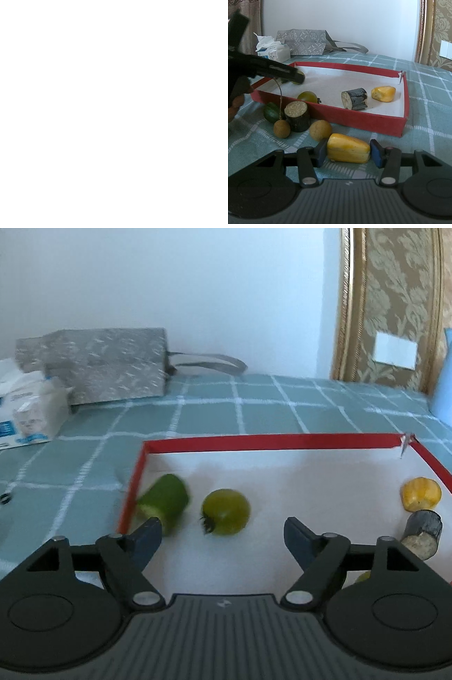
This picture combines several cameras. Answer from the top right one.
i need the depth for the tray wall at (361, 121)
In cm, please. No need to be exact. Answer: about 18 centimetres
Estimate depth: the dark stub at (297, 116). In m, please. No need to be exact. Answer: about 0.17 metres
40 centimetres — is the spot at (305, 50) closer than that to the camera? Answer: no
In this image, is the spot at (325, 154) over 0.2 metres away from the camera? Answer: no
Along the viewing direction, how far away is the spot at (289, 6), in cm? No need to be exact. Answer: about 75 centimetres
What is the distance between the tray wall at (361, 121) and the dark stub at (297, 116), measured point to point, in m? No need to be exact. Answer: about 0.09 metres
